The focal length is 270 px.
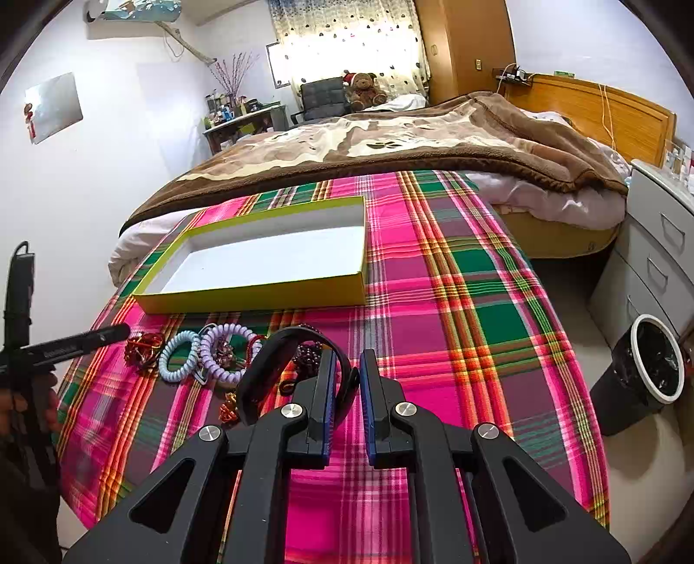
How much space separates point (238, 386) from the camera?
0.116 m

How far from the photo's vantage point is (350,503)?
112mm

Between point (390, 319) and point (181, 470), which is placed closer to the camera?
point (181, 470)

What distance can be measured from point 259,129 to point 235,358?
8.733 feet

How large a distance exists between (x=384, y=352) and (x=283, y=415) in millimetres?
123

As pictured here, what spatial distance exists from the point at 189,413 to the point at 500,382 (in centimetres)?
22.7

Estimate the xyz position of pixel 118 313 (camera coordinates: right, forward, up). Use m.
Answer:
(-0.331, 0.284, -0.032)

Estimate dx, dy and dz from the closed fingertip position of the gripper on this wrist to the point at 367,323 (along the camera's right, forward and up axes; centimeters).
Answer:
(1.6, 7.8, 1.1)

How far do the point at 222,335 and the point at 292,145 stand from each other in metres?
1.054

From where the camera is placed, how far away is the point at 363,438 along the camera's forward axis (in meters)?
0.141

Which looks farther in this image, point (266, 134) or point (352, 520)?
point (266, 134)

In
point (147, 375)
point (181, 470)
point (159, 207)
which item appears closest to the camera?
point (181, 470)

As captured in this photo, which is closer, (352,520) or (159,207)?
(352,520)

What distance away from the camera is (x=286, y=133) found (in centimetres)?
150.3

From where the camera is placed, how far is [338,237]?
1.005 feet

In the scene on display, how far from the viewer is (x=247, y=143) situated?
1.353 m

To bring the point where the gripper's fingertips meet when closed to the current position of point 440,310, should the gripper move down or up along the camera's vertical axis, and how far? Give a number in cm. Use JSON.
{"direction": "up", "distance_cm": 2.1}

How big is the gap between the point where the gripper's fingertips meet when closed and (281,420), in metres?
0.062

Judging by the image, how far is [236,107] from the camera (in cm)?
207.1

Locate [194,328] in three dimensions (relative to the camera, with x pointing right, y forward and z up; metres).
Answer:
(-0.151, 0.237, -0.038)

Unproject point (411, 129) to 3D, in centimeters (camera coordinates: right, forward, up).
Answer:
(31.1, 105.2, 75.6)

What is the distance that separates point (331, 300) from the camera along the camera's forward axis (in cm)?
21.8

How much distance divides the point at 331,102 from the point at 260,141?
1101mm

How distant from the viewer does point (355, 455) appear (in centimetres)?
13.4

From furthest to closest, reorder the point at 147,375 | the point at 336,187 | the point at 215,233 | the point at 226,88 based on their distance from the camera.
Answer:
1. the point at 226,88
2. the point at 336,187
3. the point at 215,233
4. the point at 147,375

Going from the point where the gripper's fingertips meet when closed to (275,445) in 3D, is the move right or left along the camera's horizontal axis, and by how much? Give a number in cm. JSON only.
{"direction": "left", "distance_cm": 1.9}

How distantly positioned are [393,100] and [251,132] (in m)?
1.402
